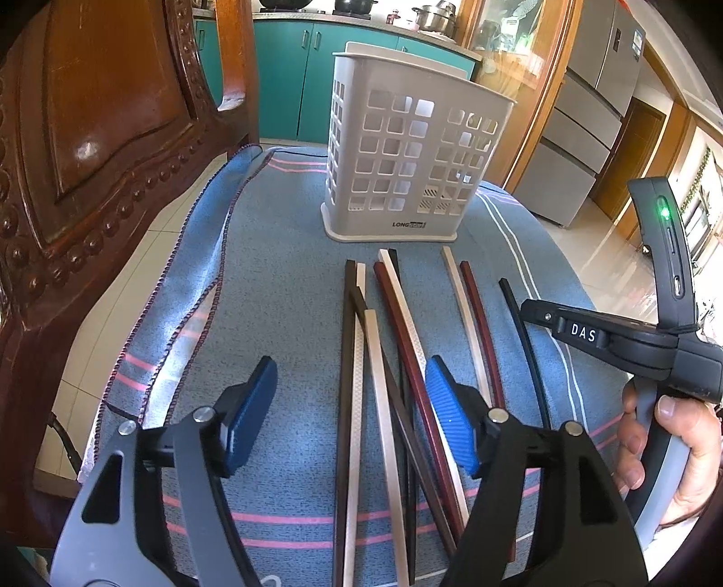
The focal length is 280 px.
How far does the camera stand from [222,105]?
20.7 centimetres

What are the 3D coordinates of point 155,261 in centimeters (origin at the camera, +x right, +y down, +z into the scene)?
(-59.8, -9.3, 70.2)

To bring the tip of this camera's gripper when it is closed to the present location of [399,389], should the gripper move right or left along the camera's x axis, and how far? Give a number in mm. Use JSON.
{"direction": "right", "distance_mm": 29}

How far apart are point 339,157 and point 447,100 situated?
0.09 metres

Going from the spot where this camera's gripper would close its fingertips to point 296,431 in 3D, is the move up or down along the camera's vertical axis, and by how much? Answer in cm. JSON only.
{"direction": "down", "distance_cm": 3.6}

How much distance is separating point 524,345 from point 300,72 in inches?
58.28

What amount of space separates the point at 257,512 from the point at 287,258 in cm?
16.9

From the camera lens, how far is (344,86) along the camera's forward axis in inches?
5.71

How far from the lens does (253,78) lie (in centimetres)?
21.4

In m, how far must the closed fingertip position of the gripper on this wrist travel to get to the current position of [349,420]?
0.03

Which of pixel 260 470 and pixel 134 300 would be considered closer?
pixel 260 470

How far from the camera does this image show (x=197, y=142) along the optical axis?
0.520 feet

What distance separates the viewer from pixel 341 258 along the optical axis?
220 millimetres

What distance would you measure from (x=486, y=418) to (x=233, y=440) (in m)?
0.07

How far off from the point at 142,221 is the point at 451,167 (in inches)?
8.69

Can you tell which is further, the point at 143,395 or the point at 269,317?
the point at 269,317

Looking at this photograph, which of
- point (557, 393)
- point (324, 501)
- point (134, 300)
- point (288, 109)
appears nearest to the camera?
point (324, 501)

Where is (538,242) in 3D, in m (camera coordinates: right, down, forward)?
(0.236, -0.061, 0.284)

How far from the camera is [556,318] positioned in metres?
0.16

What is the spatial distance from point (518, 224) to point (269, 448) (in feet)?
1.17

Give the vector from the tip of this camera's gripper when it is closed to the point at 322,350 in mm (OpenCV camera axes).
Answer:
(-16, 0, 32)

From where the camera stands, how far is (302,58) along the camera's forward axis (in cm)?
99.2

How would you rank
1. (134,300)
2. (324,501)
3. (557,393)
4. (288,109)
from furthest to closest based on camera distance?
1. (288,109)
2. (134,300)
3. (557,393)
4. (324,501)

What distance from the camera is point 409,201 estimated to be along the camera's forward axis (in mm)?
219

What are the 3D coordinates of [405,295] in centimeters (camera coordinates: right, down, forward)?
(4.1, 0.3, 20.5)

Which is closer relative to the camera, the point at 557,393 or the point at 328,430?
the point at 328,430

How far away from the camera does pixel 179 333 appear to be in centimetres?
14.2
